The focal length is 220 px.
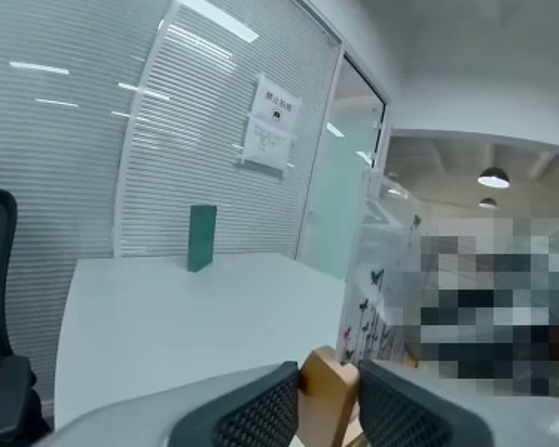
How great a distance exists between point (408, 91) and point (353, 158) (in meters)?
1.21

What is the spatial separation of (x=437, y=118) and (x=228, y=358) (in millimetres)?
2639

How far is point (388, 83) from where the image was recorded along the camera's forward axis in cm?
202.0

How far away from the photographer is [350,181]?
1.99m

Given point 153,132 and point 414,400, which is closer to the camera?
point 414,400

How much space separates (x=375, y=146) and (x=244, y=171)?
5.318 ft

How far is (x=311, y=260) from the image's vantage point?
1771 mm

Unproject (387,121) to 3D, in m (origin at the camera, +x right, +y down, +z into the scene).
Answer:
(1.116, -1.159, 2.193)

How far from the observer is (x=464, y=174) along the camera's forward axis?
116.36 inches

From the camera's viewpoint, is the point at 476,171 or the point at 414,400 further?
the point at 476,171

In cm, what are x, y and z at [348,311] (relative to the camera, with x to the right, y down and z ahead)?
(3.1, 4.1, 9.6)

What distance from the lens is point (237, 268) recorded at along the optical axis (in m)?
1.01

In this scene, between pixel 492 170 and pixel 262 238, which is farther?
pixel 492 170

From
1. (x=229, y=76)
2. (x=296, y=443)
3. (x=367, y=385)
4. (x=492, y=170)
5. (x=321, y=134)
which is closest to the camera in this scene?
(x=367, y=385)

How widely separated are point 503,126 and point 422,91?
95.2cm

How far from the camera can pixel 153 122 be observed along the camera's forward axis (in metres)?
0.91

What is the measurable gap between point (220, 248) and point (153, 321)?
0.72 meters

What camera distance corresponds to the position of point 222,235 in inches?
47.84

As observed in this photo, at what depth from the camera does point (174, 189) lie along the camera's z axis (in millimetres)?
1025

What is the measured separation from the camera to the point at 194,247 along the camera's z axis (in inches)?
34.35

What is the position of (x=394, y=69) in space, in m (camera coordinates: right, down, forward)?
(1.157, -1.755, 2.050)

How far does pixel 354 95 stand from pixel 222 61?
1.27m

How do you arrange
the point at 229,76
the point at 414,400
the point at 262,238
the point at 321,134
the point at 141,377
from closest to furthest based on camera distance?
the point at 414,400
the point at 141,377
the point at 229,76
the point at 262,238
the point at 321,134
